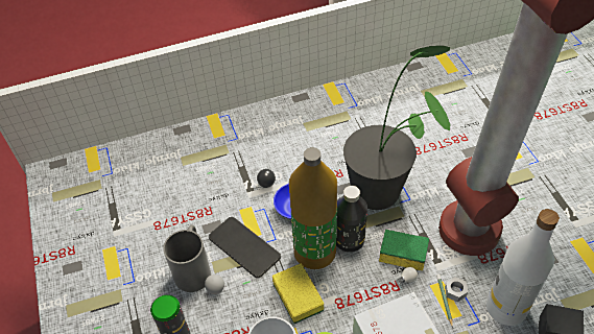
The sponge @ (298, 293) lies at roughly 4.1 feet from the camera.
The can @ (170, 323) lies at roughly 3.7 feet from the camera.
The spot at pixel (566, 296) lies at roughly 4.2 feet from the camera.
